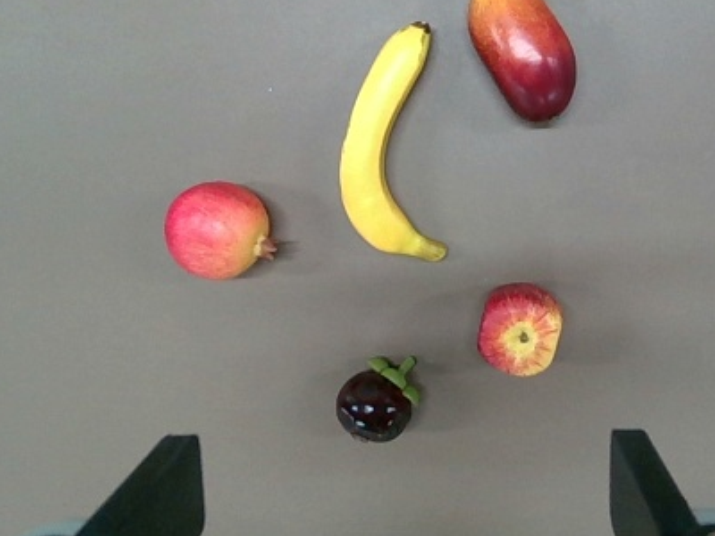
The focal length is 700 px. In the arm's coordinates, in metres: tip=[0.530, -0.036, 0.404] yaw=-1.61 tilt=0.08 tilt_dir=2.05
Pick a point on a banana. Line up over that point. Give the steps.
Banana: pixel (381, 149)
Spot straight below the gripper: (476, 198)
Gap right in the picture ~ -0.073 m
Gap up in the picture ~ 0.044 m
Picture right, in the arm's axes = (cos(yaw), sin(yaw)) = (cos(-1.61), sin(-1.61)) = (-0.039, -0.999)
Picture up, in the arm's axes = (-sin(yaw), cos(yaw)) = (0.999, -0.039)
Move = gap right * picture right + gap up * picture up = -0.073 * (-0.039, -0.999) + 0.044 * (0.999, -0.039) = (0.047, 0.071) m
Target = tip + move = (0.530, -0.036) + (0.047, 0.071) = (0.577, 0.035) m
Distance to move = sqrt(0.047**2 + 0.071**2) = 0.085 m
Lined up before the move (within 0.02 m)? 0.085 >= 0.02, so no
